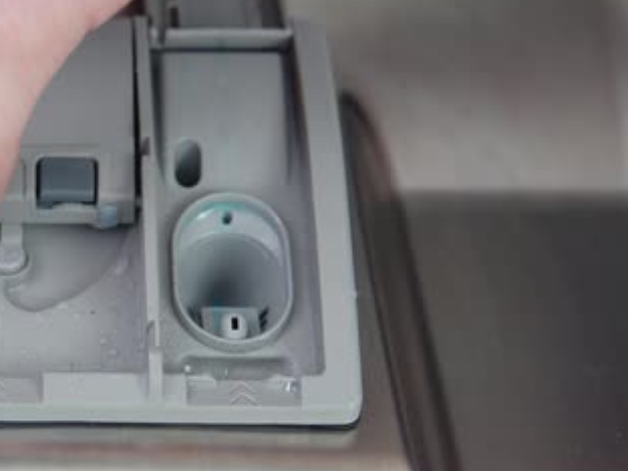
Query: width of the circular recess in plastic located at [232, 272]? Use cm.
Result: 3 cm
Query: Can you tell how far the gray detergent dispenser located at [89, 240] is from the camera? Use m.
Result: 0.57 m
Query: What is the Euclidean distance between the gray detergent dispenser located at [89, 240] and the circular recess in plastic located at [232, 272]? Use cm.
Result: 4 cm
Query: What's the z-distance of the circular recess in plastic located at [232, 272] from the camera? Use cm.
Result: 58 cm
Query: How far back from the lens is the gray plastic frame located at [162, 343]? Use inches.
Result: 22 in
